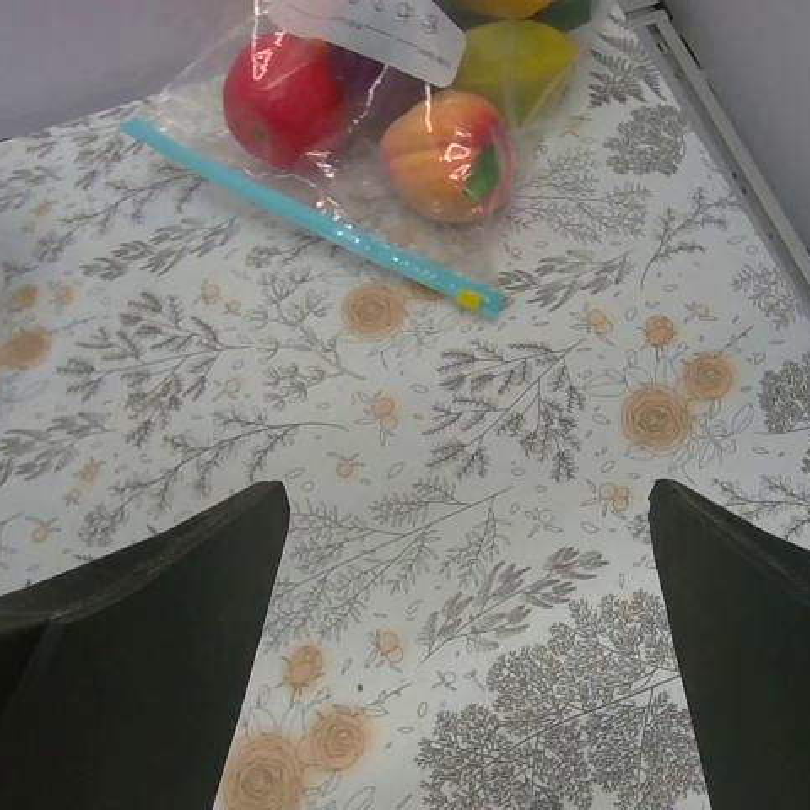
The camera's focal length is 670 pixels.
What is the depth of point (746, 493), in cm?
36.1
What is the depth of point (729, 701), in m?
0.104
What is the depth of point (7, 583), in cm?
36.5
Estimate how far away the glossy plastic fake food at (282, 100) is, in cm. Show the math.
True span ≈ 7.4 cm
Opposite edges: (223, 107), (342, 94)
Span in pixels = √((342 − 223)² + (107 − 94)²) = 120 px
Distance = focal length × true span / span in pixels = 670 × 7.4 / 120 = 41.3 cm
